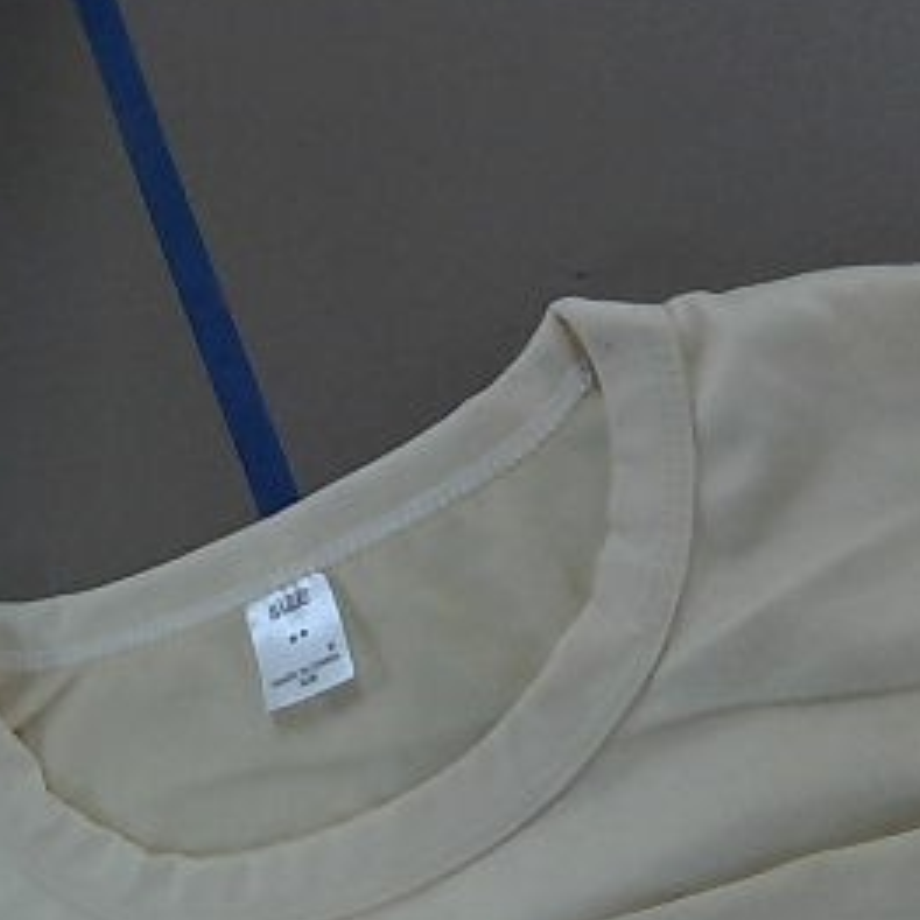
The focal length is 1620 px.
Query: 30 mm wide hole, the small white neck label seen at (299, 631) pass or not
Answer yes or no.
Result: Yes
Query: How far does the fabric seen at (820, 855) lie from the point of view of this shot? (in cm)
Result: About 29.1 cm
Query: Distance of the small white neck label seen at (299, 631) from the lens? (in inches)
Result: About 13.4 in
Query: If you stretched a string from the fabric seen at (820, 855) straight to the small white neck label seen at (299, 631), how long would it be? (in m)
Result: About 0.112 m
